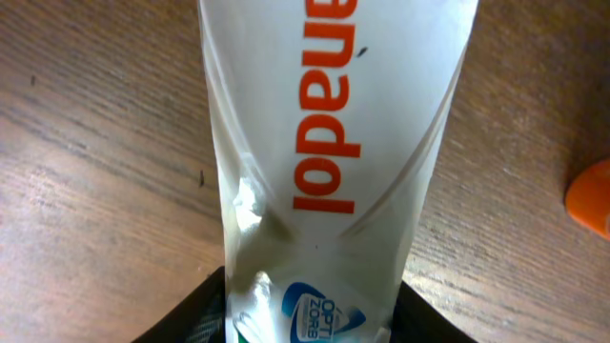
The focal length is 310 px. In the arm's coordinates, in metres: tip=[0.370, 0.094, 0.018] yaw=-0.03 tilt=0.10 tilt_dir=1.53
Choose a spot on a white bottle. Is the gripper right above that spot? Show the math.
White bottle: pixel (334, 71)
Going straight down, the gripper lands at: (303, 233)
Gap right in the image ≈ 0.006 m
Gap up in the image ≈ 0.062 m
Image right, in the arm's axes = (cos(yaw), sin(yaw)) = (cos(-0.03), sin(-0.03)) = (1.000, -0.030)
Image up, in the arm's axes = (-sin(yaw), cos(yaw)) = (0.030, 1.000)
Move = gap right * image right + gap up * image up = 0.006 * (1.000, -0.030) + 0.062 * (0.030, 1.000) = (0.008, 0.062) m
New position = tip + move = (0.370, 0.094) + (0.008, 0.062) = (0.378, 0.156) m
Distance to move = sqrt(0.008^2 + 0.062^2) = 0.063 m
Lined up (within 0.02 m)? 0.063 >= 0.02, so no
